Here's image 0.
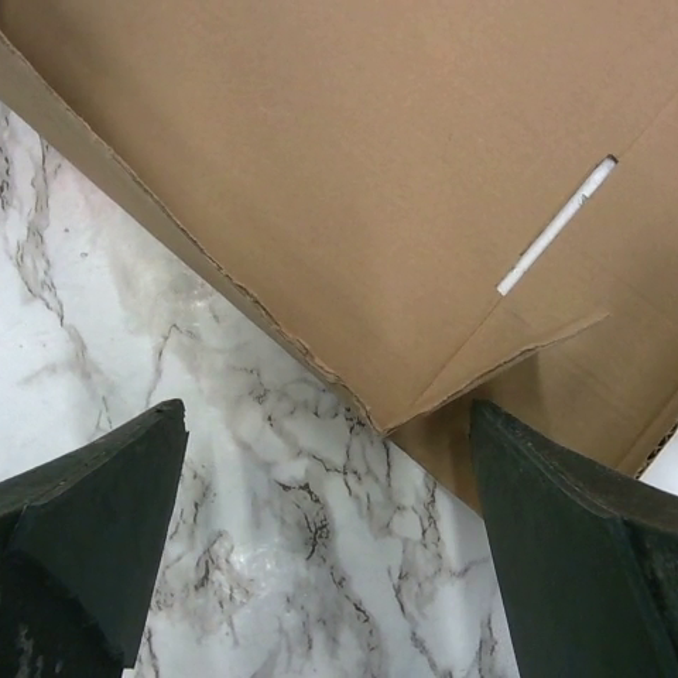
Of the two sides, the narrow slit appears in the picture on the right.
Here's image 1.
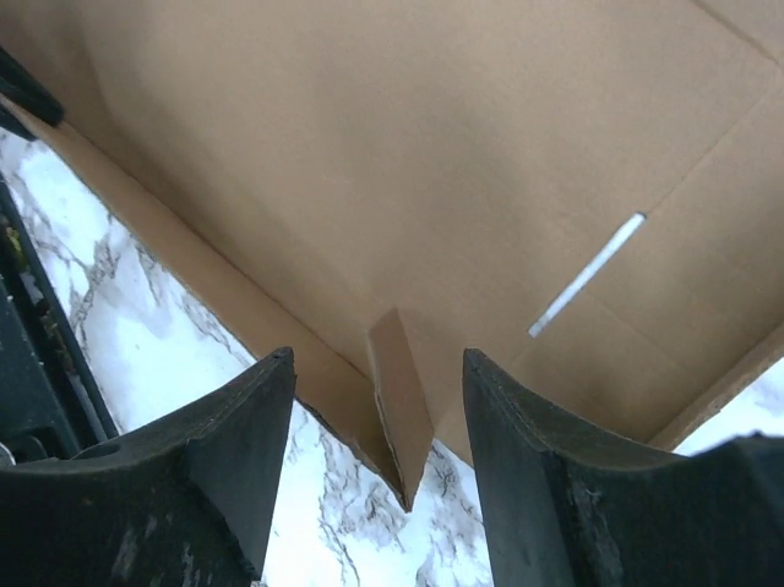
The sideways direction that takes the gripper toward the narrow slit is right.
